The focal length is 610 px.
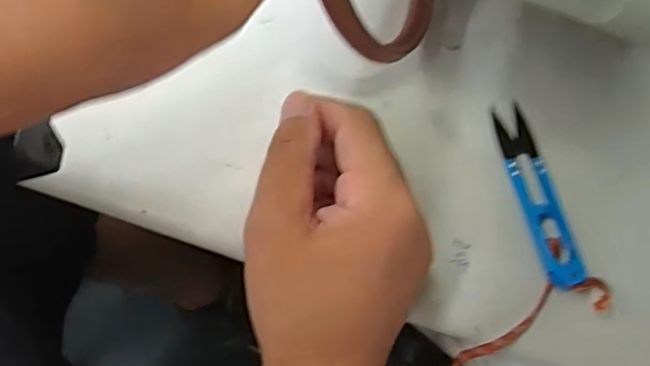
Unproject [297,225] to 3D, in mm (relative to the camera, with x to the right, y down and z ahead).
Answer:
(-11, 17, 242)

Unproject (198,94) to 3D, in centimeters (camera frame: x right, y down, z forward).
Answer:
(-6.8, -4.8, 33.1)

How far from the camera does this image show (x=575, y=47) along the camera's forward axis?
1.141 ft

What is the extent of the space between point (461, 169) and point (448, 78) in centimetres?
5.5

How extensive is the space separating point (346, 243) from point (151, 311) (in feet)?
3.04

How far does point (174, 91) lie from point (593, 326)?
0.796 ft

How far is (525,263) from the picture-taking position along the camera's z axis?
0.29 metres

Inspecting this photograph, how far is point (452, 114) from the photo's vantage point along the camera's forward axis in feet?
1.08

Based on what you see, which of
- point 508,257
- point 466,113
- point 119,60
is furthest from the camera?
point 466,113

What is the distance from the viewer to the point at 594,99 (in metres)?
0.34

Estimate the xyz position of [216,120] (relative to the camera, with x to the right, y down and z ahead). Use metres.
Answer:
(-0.058, -0.034, 0.326)

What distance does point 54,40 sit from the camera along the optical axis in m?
0.18

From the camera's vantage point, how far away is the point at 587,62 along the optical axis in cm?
34.5

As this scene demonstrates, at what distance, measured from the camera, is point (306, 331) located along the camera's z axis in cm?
23.2

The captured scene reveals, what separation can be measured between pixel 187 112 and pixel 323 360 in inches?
6.34

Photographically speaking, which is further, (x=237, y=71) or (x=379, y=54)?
(x=237, y=71)

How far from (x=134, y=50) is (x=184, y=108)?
13.6 centimetres

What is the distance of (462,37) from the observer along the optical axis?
348 mm

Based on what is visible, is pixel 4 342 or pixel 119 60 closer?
pixel 119 60

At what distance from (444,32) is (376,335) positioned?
191 mm

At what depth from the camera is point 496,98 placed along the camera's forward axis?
33.2cm

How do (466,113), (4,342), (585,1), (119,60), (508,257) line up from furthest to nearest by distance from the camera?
(4,342) → (466,113) → (508,257) → (585,1) → (119,60)

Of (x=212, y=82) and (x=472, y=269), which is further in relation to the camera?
(x=212, y=82)
